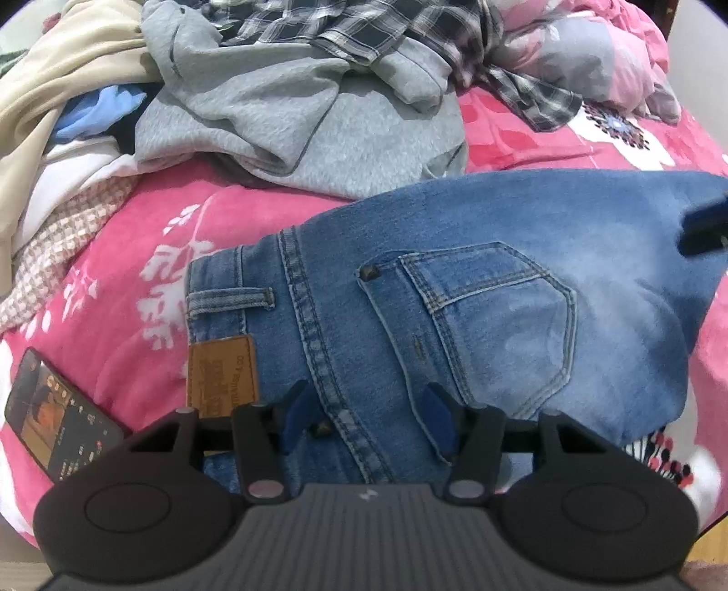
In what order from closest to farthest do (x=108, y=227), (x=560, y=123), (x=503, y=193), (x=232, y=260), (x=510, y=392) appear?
(x=510, y=392), (x=232, y=260), (x=503, y=193), (x=108, y=227), (x=560, y=123)

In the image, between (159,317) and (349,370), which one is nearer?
(349,370)

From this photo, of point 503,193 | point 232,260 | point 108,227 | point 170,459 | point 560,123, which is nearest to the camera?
point 170,459

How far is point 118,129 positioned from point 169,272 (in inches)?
7.30

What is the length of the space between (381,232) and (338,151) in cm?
12.1

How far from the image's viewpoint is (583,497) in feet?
0.168

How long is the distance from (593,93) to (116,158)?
2.172 feet

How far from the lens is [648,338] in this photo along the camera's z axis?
174mm

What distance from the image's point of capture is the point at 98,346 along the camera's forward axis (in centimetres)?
19.6

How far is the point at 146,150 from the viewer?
0.249 m

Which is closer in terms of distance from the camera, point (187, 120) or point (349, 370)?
point (349, 370)

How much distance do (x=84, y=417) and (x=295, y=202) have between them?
23.5 cm

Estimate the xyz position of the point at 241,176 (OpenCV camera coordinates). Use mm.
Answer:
(-113, -124, 277)

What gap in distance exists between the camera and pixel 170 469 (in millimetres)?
62

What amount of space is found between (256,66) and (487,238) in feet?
0.876

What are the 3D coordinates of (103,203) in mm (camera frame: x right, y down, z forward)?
(-269, -113, 261)

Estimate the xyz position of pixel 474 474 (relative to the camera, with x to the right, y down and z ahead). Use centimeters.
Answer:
(2.4, 3.5, 6.6)

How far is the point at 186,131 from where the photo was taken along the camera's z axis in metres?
0.252

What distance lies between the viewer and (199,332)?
6.76 inches

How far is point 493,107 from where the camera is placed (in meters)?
0.363

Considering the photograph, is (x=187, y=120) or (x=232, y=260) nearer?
(x=232, y=260)

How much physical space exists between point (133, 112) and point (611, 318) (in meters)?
0.455

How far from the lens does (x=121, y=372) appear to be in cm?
18.6
